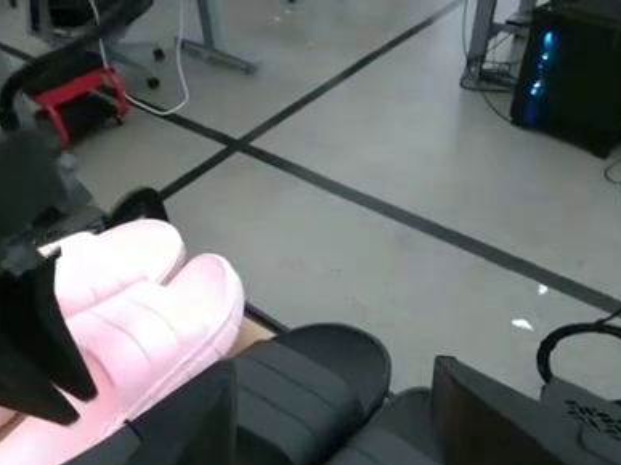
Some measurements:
Tool tip moves 0.26 meters along its heading. Still short of the wide strap seen at 299,406 afterwards?
No.
Relative to my gripper, is the pink slide seen at 156,334 on the left or the right?
Left.
Along the direction of approach, how far does the pink slide seen at 156,334 lie ahead of the tips?
0.209 meters.
Need to align with the wide strap seen at 299,406: what's my horizontal and vertical correction?
Left: 0.001 meters / down: 0.112 meters.
